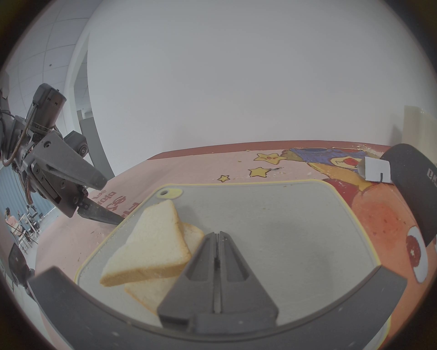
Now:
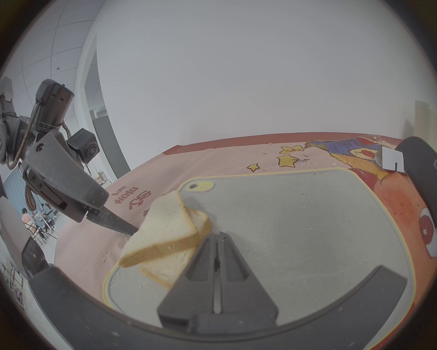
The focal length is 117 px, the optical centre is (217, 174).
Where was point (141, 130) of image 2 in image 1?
[126, 133]
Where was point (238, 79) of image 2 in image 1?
[221, 86]
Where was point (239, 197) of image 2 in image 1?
[202, 207]
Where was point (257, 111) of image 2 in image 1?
[238, 118]
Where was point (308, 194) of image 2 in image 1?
[272, 206]
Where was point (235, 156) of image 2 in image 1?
[210, 163]
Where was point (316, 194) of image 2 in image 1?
[280, 207]
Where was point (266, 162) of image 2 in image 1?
[238, 171]
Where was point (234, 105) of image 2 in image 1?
[216, 112]
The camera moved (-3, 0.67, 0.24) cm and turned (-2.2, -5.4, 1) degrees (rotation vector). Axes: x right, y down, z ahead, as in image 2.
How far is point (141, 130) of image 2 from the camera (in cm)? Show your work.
Match in image 1: (126, 133)
Lens distortion: too large to triangulate
Depth ≈ 62.3 cm
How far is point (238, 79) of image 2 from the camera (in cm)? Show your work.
Match in image 1: (221, 86)
Lens distortion: too large to triangulate
Depth ≈ 31.0 cm
